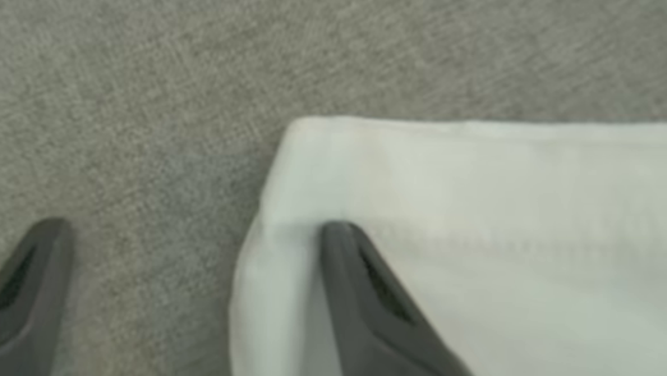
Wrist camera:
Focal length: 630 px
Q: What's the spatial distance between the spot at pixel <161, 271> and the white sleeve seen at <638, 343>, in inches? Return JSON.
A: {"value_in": 3}
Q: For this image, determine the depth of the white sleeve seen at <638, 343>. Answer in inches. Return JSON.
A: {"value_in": 4}
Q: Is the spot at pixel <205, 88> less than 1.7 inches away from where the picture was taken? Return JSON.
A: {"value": false}
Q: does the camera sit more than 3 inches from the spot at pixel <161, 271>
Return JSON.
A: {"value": true}
